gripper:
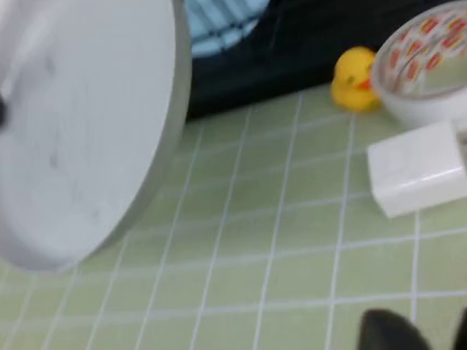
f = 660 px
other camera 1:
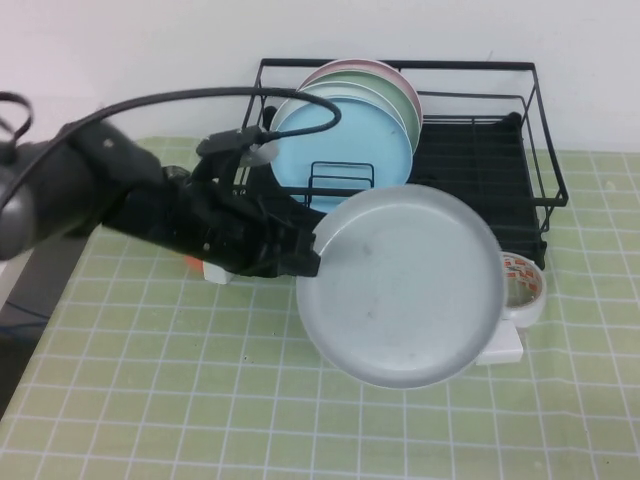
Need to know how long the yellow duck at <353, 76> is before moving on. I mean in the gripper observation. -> 1.7 in
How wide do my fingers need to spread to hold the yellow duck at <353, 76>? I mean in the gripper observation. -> 1.1 in
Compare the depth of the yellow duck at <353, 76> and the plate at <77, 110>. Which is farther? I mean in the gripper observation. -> the yellow duck
